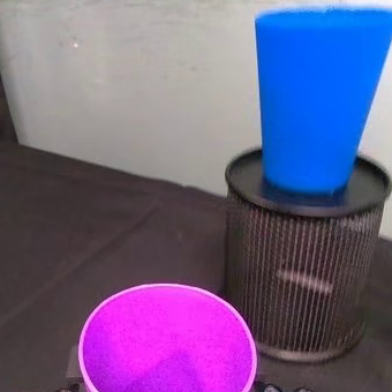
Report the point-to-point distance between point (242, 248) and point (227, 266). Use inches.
1.1

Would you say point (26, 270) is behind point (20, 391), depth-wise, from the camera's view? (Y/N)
Y.

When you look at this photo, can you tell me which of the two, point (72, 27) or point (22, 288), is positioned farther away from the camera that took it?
point (72, 27)

